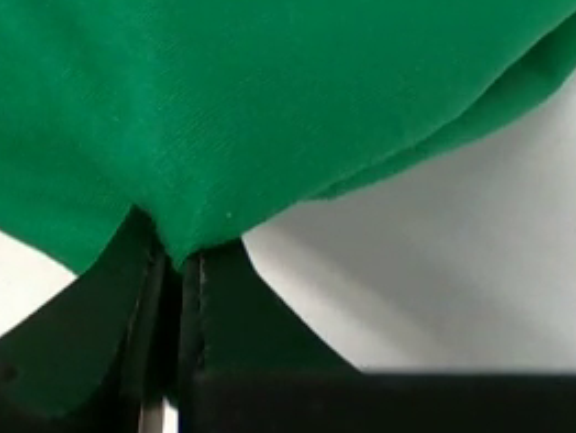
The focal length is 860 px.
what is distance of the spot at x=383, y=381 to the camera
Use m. 0.035 m
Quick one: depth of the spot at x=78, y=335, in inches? 3.3 in
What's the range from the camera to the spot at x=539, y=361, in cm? 27.7 cm
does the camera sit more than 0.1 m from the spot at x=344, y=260 Yes
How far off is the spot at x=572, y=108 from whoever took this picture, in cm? 25.8 cm
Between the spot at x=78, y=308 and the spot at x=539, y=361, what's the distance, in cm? 21.3 cm
